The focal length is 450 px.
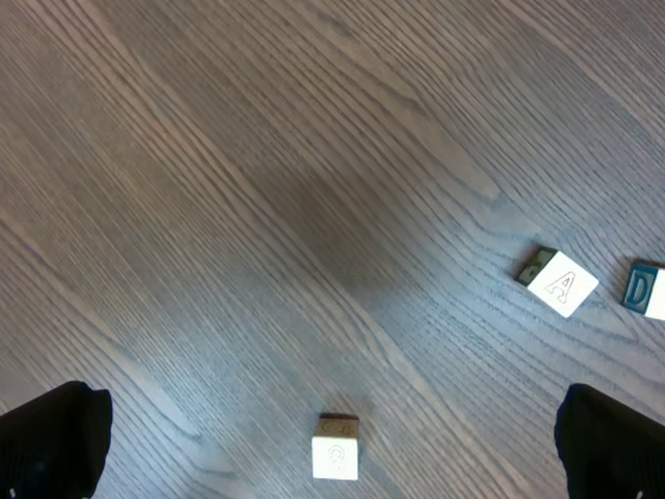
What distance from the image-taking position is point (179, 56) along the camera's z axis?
32.4cm

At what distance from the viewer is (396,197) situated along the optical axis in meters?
0.315

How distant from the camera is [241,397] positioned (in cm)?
34.0

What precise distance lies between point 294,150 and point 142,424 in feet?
0.809

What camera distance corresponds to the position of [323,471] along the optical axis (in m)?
0.306

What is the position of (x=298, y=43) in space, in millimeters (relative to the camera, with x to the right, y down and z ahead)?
(-24, -144, 314)

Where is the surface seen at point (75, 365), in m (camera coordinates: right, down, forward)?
(-0.208, 0.094, 0.354)

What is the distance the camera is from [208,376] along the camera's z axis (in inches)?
13.44

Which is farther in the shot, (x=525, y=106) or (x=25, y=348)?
(x=25, y=348)

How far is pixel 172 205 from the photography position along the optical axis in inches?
13.14

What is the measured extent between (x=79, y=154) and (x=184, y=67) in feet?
0.351

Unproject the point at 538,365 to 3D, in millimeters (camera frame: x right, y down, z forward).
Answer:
(141, 79, 312)

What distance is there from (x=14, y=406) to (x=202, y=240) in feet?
0.729

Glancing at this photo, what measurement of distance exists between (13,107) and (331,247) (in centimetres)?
27.5

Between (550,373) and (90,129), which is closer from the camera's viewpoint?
(550,373)

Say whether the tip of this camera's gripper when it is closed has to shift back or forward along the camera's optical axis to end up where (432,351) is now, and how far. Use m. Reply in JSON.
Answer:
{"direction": "forward", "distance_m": 0.225}

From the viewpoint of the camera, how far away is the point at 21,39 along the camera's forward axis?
337 mm

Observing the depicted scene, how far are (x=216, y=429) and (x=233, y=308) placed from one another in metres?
0.097

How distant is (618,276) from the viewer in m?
0.302

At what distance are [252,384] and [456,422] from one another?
0.151 m

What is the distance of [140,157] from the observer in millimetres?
333

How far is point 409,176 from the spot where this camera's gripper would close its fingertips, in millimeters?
240

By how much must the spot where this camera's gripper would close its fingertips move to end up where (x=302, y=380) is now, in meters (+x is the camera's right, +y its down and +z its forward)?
(-0.018, 0.063, 0.238)

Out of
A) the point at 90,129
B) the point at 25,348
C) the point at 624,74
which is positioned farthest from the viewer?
the point at 25,348

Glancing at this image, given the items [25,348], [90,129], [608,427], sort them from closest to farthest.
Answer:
[608,427] → [90,129] → [25,348]

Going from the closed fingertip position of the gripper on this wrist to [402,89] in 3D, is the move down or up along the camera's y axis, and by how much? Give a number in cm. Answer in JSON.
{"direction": "up", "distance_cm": 14.3}

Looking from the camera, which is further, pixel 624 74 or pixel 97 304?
pixel 97 304
